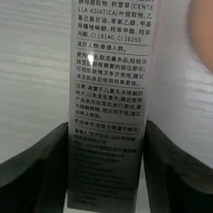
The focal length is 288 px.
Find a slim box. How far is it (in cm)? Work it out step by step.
Position in the image: (116, 24)
Edge pixels: (70, 63), (150, 66)
Apparent span = √((150 - 70)² + (66 - 63)²) = 80 px
Physical span ≈ 3.1 cm
Distance from the camera = focal length × physical span / apparent span = 288 × 3.1 / 80 = 11.2 cm
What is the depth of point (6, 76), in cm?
14.8
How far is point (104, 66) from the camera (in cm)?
11.1
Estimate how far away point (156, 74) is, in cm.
14.1
